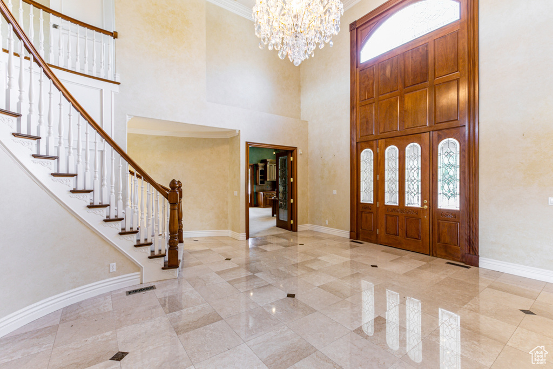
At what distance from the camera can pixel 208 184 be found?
6613mm

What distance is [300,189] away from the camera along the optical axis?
720cm

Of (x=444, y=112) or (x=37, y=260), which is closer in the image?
(x=37, y=260)

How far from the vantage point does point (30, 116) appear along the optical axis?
106 inches

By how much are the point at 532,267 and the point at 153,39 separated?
25.0 ft

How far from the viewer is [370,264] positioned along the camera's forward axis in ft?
14.1

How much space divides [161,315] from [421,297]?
3111 millimetres

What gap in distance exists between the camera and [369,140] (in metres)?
5.74

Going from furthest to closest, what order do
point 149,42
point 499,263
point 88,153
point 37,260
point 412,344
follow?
point 149,42, point 499,263, point 88,153, point 37,260, point 412,344

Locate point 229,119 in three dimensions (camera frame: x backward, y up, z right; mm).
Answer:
(-5809, 1546, -1115)

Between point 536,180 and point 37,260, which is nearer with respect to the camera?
point 37,260

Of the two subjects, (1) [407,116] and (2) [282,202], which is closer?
(1) [407,116]

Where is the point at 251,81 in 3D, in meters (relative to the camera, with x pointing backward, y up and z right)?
(-6.51, 2.74, -0.66)

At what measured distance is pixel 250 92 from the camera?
649cm

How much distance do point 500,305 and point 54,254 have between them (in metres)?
5.21

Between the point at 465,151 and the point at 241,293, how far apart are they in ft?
14.5

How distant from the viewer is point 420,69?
4.85 m

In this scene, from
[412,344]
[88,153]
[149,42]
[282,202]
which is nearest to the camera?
[412,344]

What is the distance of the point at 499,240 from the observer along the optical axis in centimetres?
396

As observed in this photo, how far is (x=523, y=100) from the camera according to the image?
372cm

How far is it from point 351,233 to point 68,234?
5.44m

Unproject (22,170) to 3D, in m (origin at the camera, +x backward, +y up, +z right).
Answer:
(-2.54, 0.14, -2.65)

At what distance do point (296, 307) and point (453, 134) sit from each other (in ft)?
13.5
